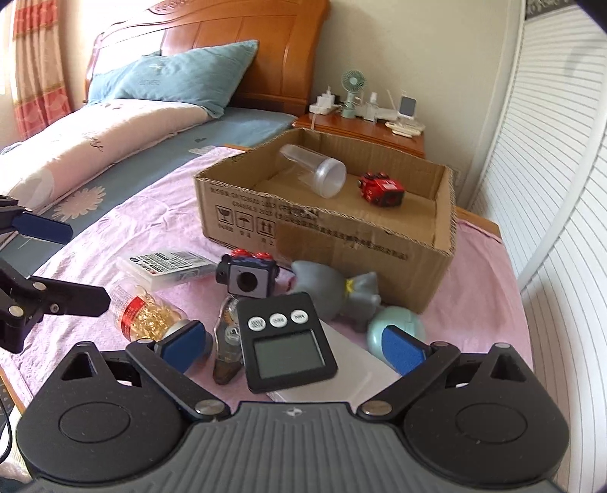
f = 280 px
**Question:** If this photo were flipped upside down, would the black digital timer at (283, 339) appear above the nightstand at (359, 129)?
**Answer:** yes

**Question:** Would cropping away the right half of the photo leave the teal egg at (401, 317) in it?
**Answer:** no

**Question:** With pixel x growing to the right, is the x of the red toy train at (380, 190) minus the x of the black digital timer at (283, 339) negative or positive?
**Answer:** positive

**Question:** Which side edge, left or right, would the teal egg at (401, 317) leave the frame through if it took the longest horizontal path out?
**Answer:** left

